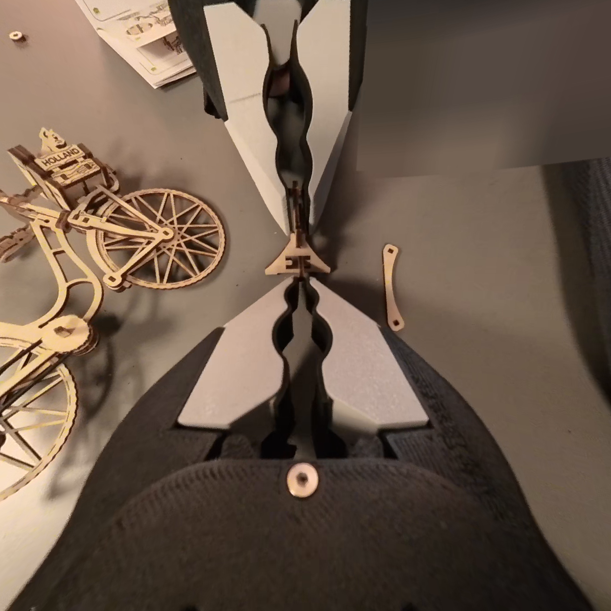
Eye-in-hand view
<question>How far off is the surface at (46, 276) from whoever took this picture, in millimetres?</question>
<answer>151 millimetres</answer>
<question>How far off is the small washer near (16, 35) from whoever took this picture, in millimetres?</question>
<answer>205 millimetres</answer>
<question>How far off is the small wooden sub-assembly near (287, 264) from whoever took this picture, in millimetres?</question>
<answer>154 millimetres</answer>
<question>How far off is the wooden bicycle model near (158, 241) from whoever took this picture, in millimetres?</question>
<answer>145 millimetres</answer>
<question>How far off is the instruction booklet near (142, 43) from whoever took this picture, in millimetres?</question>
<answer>175 millimetres</answer>
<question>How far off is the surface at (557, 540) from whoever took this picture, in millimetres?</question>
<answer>126 millimetres</answer>
